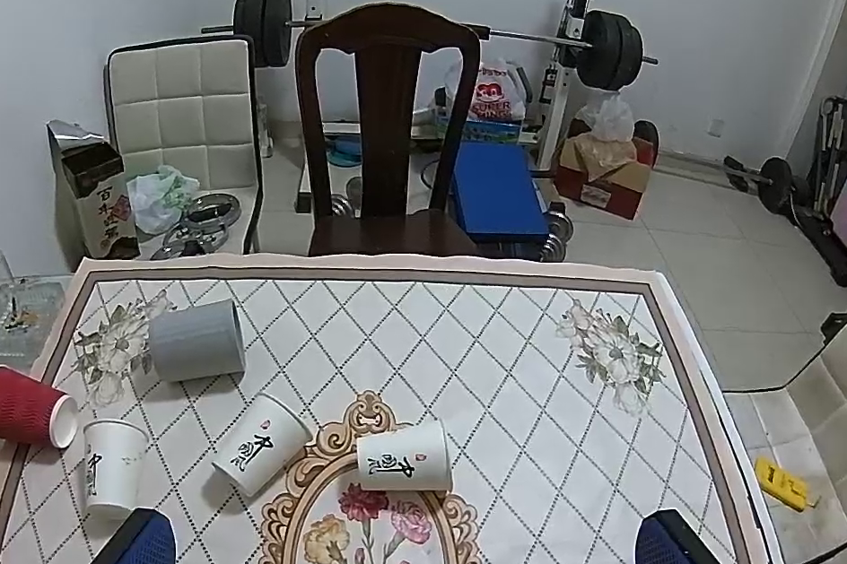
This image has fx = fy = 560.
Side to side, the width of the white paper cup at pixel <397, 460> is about two inches.
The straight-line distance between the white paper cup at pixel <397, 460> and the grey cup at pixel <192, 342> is ten inches.
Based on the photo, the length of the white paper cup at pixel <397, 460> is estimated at three inches.
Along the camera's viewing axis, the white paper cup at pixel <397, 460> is twenty-one inches out.
